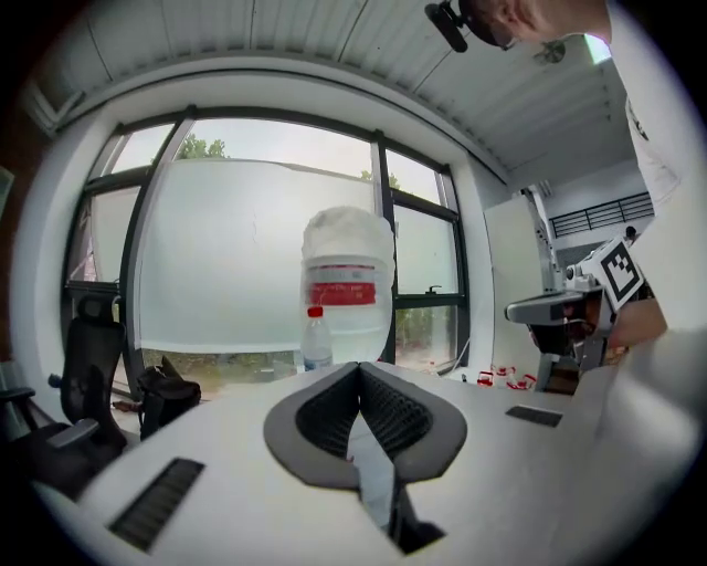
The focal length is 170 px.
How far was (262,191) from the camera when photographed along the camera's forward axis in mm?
910

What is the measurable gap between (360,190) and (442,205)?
0.958 meters

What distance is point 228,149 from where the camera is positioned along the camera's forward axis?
32.68 inches

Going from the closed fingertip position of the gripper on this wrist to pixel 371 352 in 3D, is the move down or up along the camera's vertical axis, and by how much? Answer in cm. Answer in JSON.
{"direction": "down", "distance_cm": 14.0}

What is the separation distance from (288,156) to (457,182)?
1.676 m

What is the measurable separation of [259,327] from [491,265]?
1818 mm

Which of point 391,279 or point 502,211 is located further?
point 502,211

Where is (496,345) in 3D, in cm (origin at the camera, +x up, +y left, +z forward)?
(-54.2, -120.5, 113.0)

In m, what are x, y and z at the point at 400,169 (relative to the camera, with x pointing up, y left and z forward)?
(1.048, -0.417, 1.357)

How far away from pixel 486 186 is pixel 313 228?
6.913ft

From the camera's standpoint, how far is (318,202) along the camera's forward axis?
104.8 centimetres

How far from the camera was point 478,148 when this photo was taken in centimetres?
133.8

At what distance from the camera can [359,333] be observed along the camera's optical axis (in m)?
0.405

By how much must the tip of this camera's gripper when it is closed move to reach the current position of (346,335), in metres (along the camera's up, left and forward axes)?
(-0.076, 0.030, 0.282)

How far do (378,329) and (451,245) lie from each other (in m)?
1.423

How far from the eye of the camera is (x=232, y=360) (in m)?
0.793

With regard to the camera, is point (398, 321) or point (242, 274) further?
point (398, 321)

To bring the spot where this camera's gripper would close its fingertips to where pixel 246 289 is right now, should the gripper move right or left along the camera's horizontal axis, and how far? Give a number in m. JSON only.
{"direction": "left", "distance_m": 0.623}

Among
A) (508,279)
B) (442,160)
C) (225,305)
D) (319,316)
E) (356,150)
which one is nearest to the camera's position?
(319,316)

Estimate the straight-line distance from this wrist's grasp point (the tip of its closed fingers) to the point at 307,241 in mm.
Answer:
367

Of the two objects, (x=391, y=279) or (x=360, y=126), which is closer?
(x=391, y=279)

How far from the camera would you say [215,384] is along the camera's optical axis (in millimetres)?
737

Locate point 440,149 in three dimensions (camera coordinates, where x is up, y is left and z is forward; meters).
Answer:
(1.396, -0.890, 1.375)

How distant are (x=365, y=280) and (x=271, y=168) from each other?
3.623ft

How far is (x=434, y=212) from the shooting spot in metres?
1.370

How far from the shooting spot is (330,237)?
39.5cm

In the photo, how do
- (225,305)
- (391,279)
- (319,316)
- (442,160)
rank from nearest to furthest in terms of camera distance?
(319,316) → (391,279) → (225,305) → (442,160)
